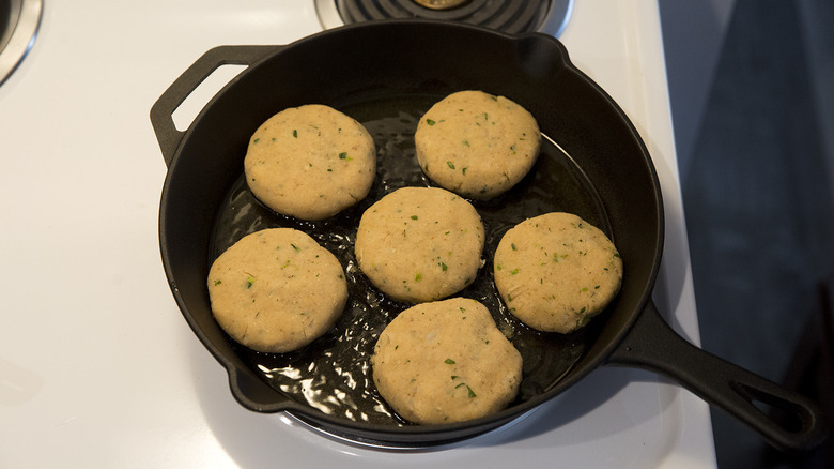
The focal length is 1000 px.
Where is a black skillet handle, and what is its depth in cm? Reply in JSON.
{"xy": [723, 383], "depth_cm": 53.9}
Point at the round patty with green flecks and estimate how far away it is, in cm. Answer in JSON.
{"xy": [445, 363], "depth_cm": 59.5}
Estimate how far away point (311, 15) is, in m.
0.725
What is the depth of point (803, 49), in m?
0.788
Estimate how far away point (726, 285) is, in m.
0.876
